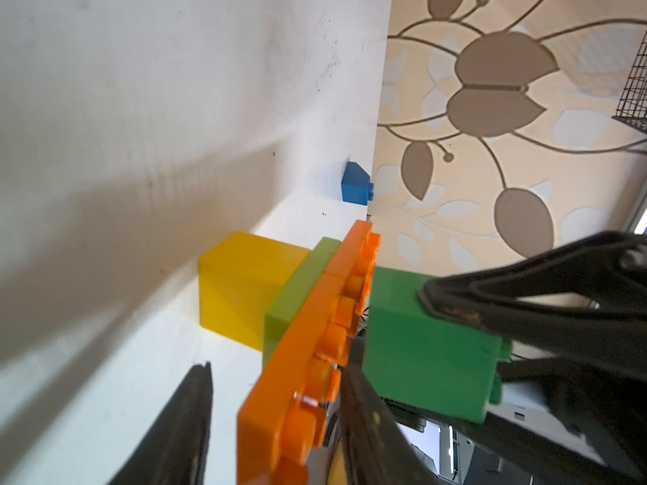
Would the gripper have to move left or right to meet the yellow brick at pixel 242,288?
Going by the photo, left.
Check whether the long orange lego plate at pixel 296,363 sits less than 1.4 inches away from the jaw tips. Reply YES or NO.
YES
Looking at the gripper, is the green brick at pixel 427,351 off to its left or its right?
For the green brick at pixel 427,351, it's right.
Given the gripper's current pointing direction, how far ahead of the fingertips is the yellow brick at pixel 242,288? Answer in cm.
Roughly 3.3 centimeters ahead of the tips.
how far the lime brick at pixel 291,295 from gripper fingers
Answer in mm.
About 26 millimeters from the lime brick at pixel 291,295.
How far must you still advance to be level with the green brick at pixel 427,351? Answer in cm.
0.8 centimeters along the approach axis.
